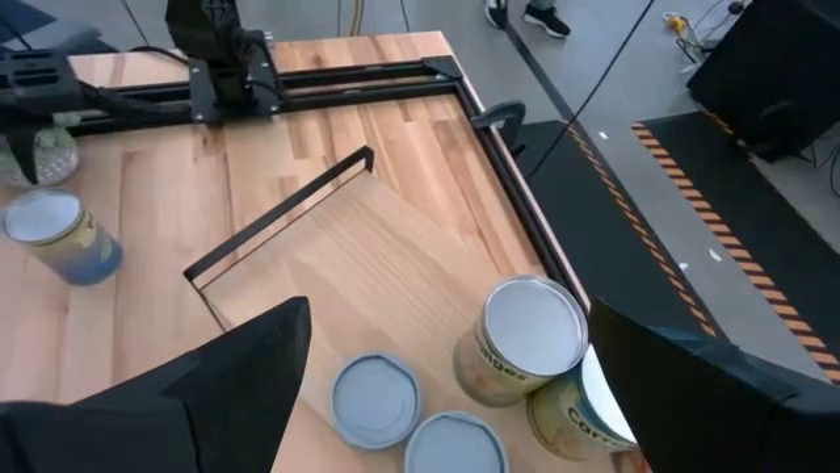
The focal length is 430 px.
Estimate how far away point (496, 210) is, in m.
0.629
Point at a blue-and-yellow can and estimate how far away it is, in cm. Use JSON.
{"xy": [50, 224], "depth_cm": 42.3}
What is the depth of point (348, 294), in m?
0.369
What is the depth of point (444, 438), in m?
0.269
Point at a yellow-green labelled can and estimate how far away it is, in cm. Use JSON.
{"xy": [523, 342], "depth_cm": 26.5}
